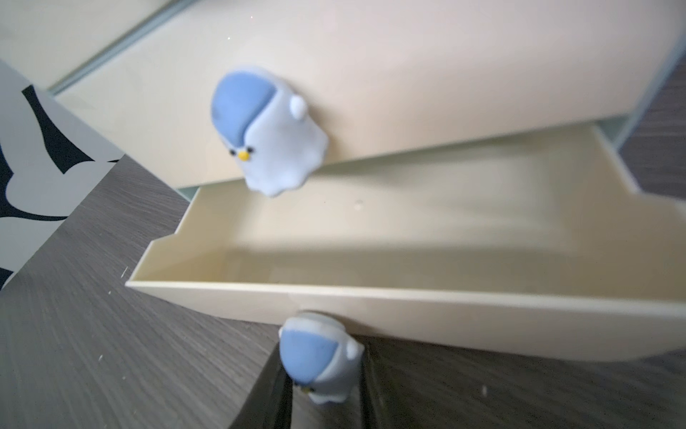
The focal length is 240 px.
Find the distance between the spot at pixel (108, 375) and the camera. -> 15.9 cm.
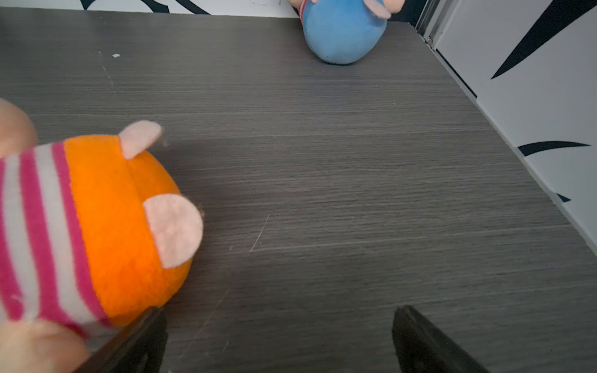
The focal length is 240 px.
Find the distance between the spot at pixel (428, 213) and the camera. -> 19.3 cm.
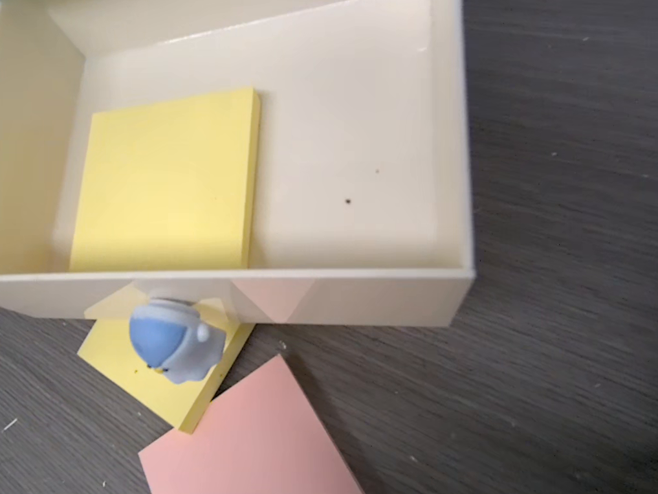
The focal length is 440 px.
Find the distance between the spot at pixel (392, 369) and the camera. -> 18.6 cm.
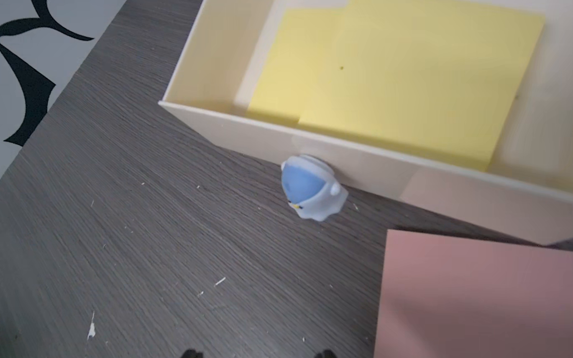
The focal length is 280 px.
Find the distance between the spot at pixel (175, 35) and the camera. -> 34.9 cm.
